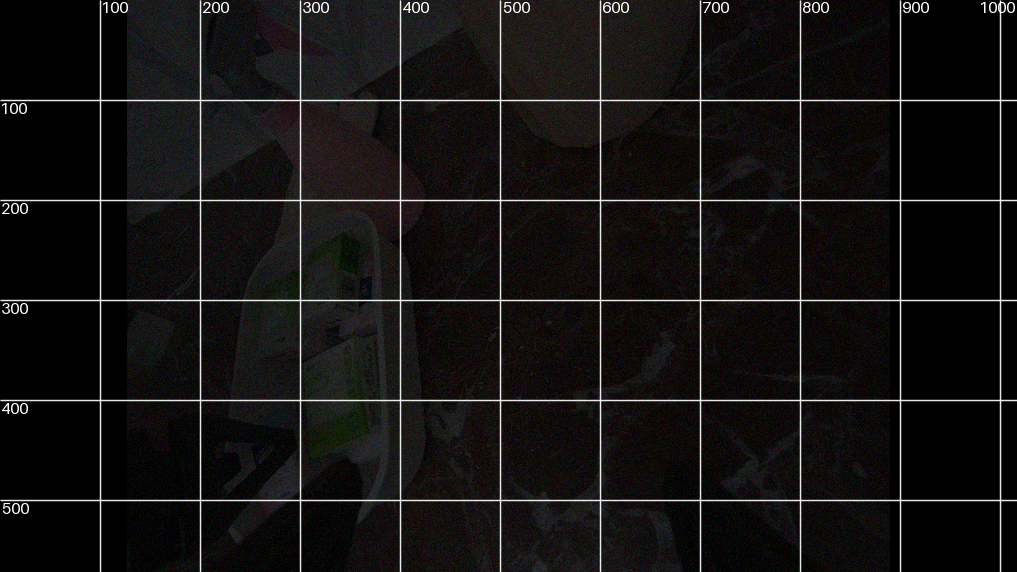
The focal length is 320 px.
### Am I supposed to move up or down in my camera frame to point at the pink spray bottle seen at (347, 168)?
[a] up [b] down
a

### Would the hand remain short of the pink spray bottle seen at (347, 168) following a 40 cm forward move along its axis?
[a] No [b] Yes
a

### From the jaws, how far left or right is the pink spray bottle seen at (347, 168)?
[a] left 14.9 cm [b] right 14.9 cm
a

